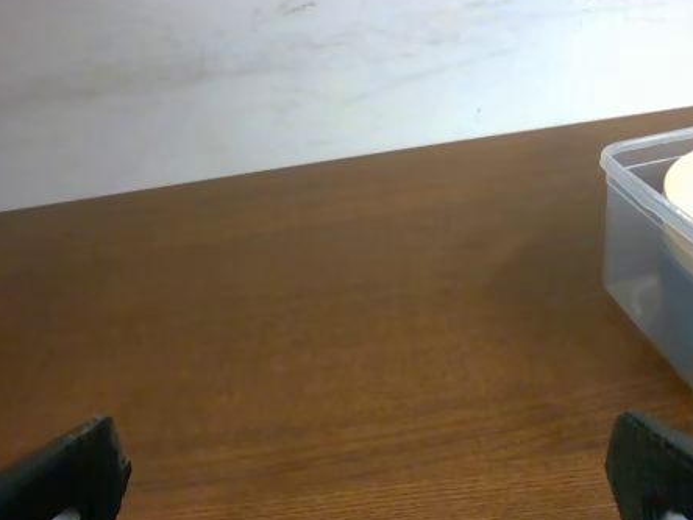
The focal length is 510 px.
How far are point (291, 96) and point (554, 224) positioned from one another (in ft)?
1.06

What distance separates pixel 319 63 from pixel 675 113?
40.8 centimetres

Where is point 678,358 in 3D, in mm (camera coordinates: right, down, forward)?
(189, 56, 278)

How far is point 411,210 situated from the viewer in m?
0.48

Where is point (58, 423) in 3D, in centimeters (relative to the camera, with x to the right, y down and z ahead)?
(-18.6, 10.6, 33.5)

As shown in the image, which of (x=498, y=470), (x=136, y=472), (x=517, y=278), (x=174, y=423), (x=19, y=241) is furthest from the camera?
(x=19, y=241)

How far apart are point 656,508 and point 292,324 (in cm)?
30.9

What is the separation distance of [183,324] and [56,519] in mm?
330

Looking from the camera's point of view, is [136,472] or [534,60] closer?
[136,472]

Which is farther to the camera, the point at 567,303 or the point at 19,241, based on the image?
the point at 19,241

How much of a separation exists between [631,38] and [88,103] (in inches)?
23.76

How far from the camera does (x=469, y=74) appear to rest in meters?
0.56

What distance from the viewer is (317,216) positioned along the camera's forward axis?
506mm

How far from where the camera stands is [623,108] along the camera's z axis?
0.57 meters

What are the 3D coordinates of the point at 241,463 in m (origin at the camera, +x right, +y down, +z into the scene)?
(-0.058, 0.113, 0.284)

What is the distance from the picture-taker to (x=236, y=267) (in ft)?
1.48

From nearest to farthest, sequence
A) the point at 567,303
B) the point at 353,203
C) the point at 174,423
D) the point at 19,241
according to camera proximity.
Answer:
the point at 174,423, the point at 567,303, the point at 353,203, the point at 19,241

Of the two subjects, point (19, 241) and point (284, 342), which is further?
point (19, 241)

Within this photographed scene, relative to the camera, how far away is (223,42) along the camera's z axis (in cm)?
54.2

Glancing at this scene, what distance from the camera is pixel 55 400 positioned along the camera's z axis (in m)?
0.35

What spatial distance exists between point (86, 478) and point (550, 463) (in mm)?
229

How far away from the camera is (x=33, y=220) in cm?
61.7

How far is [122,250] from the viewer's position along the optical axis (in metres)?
0.52
